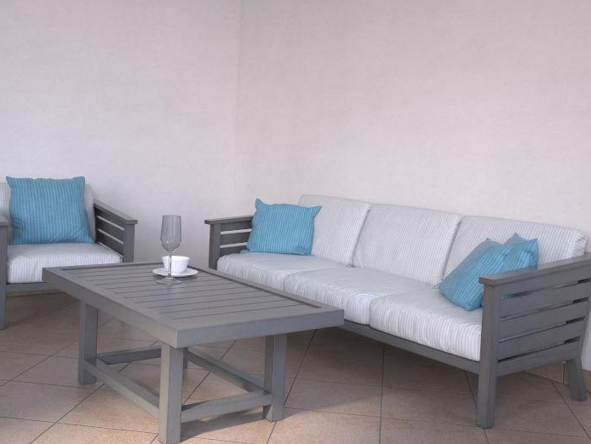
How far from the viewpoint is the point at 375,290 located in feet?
12.1

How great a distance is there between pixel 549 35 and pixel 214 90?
277 centimetres

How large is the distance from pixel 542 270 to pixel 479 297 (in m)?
0.29

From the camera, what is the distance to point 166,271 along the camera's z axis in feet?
11.4

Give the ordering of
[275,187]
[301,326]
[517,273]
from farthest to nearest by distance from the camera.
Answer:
[275,187] → [517,273] → [301,326]

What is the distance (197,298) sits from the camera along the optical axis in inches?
116

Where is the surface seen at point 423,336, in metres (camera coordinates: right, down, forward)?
(0.54, 0.48, 3.26)

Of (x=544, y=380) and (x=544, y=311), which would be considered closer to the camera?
(x=544, y=311)

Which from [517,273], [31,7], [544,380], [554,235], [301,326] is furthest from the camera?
[31,7]

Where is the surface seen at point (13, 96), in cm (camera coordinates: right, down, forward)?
(-183, -81, 480)

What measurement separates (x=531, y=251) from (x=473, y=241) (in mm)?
577

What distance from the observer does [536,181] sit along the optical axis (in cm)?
375

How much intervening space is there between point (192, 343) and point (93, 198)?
301 centimetres

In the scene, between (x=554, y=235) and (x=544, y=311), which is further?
(x=554, y=235)

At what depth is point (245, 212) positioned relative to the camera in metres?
5.78

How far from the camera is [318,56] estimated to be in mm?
5040

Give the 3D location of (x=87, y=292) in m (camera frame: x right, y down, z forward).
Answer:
(-0.82, 0.28, 2.99)

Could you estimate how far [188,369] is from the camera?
359 cm

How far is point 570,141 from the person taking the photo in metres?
3.59

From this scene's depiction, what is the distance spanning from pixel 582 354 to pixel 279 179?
99.0 inches

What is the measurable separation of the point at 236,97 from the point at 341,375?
113 inches

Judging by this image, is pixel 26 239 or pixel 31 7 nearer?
pixel 26 239

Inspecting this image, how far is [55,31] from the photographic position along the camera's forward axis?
4917 mm
